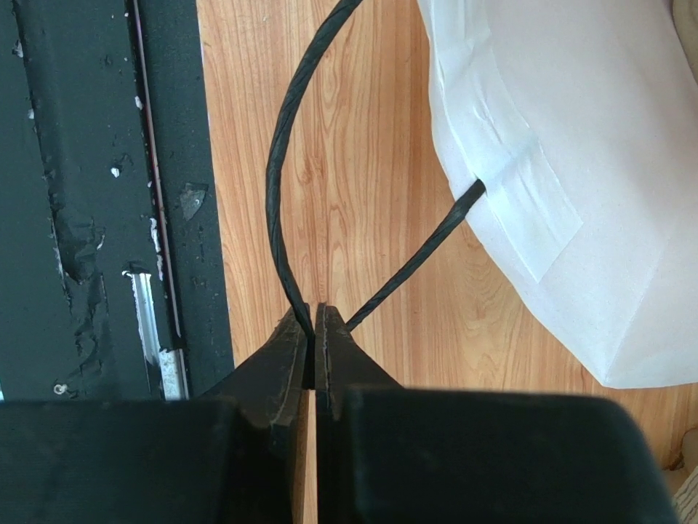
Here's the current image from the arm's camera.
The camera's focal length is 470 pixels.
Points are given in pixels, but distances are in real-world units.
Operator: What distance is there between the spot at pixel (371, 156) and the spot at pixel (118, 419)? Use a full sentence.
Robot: In the real scene, the spot at pixel (371, 156) and the spot at pixel (118, 419) are separated by 10.9 inches, point to point.
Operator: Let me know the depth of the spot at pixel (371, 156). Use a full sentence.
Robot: Measured from the camera, the spot at pixel (371, 156) is 11.7 inches away.
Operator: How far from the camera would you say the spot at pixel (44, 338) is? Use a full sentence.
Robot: The spot at pixel (44, 338) is at a depth of 11.4 inches.
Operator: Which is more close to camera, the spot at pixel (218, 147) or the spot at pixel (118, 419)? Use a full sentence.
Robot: The spot at pixel (218, 147) and the spot at pixel (118, 419) differ in depth, and the closer of them is the spot at pixel (118, 419).
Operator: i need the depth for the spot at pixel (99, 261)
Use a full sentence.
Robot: The distance from the camera to the spot at pixel (99, 261) is 11.2 inches.
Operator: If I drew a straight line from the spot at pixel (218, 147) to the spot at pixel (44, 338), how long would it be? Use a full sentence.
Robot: Going straight from the spot at pixel (218, 147) to the spot at pixel (44, 338) covers 6.6 inches.
